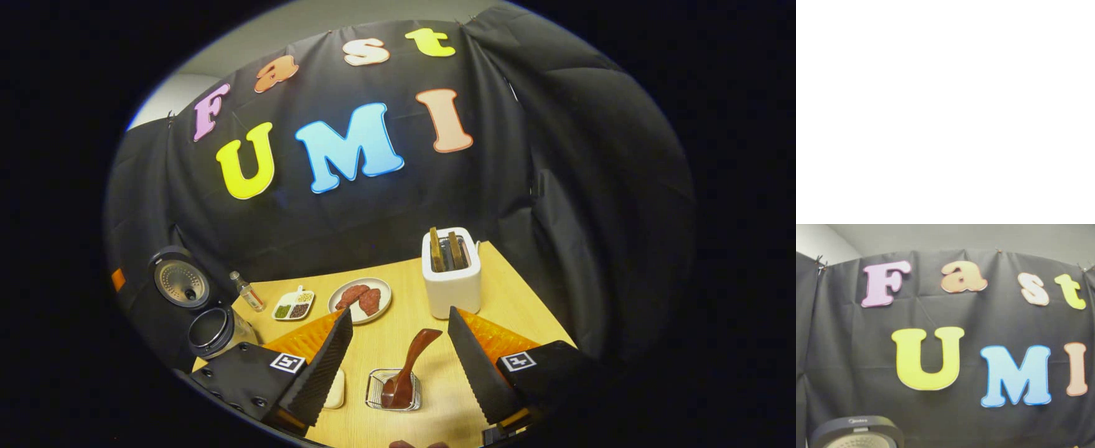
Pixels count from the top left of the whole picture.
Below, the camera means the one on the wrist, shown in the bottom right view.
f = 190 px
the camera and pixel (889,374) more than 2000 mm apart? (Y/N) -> N
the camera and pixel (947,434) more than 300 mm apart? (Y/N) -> Y
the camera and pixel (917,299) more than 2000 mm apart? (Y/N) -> N
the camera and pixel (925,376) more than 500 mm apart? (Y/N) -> Y
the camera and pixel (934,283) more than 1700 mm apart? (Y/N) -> N
